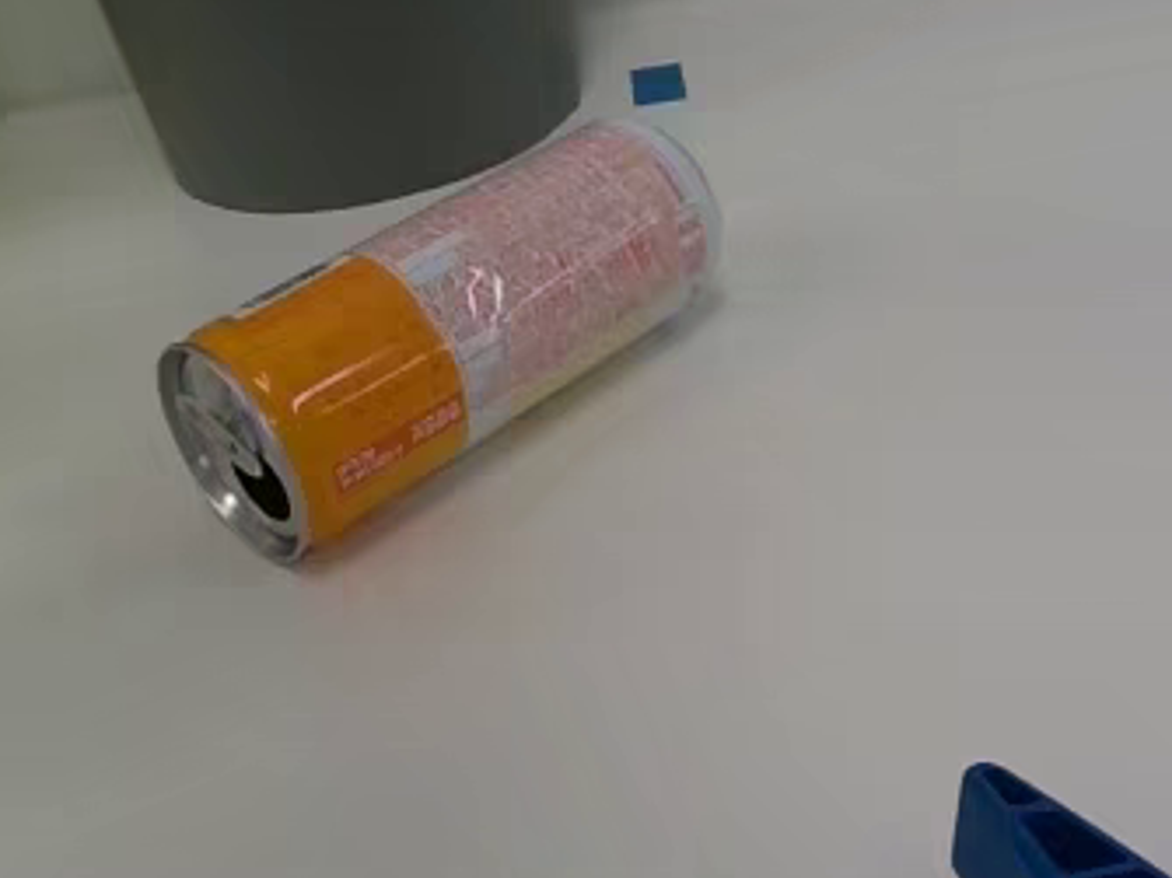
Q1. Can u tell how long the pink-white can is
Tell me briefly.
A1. 13.6 centimeters end to end.

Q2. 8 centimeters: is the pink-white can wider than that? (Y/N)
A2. N

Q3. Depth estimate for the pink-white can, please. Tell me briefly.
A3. About 29.0 centimeters from the camera.

